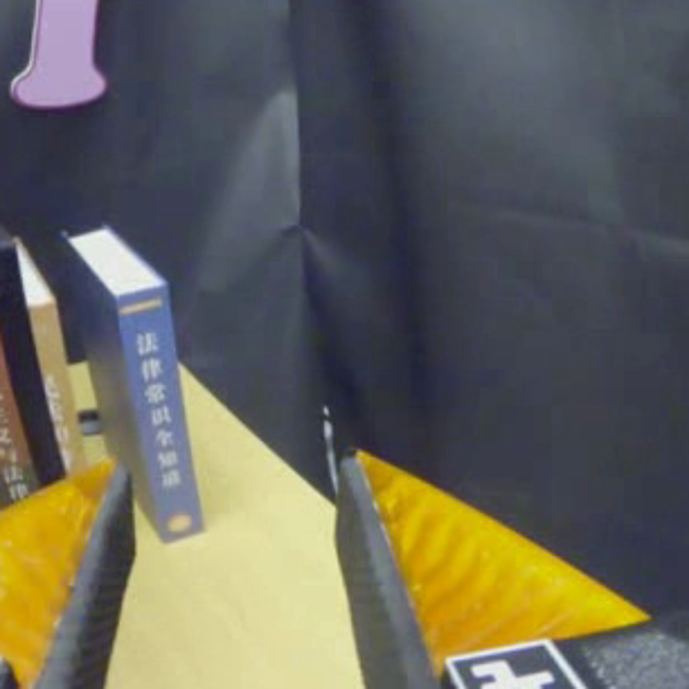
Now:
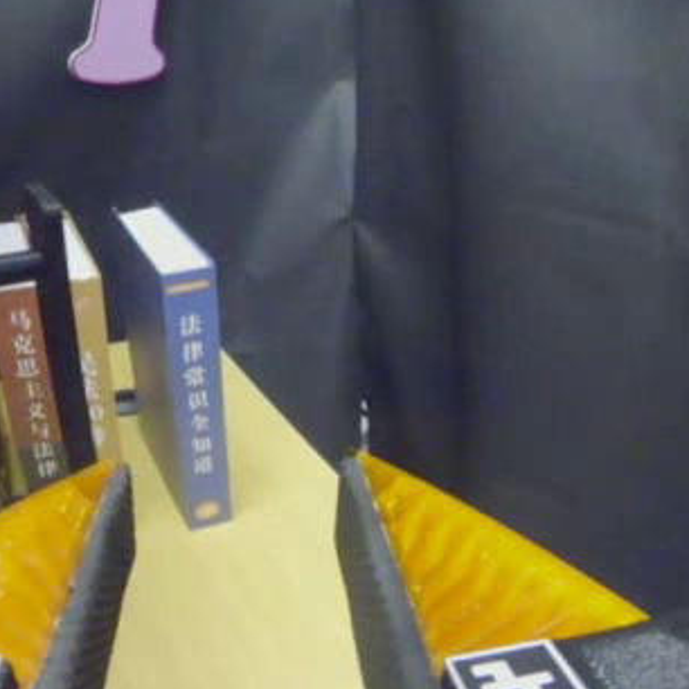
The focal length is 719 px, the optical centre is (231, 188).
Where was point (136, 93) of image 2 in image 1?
[79, 115]
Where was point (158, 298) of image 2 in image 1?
[114, 319]
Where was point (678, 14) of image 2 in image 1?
[610, 12]
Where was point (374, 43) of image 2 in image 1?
[312, 54]
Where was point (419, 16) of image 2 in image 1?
[356, 25]
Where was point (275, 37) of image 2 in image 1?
[215, 52]
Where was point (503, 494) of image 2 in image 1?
[478, 490]
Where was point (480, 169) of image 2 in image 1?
[424, 173]
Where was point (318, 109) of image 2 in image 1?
[260, 122]
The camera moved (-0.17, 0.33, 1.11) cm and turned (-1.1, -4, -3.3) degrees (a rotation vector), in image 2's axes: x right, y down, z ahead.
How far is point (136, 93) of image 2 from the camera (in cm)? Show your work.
Same point in image 1: (79, 115)
Lens distortion: too large to triangulate
Estimated depth ~ 113.1 cm
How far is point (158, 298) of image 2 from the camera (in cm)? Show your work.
Same point in image 1: (114, 319)
Lens distortion: too large to triangulate
Estimated depth ~ 50.9 cm
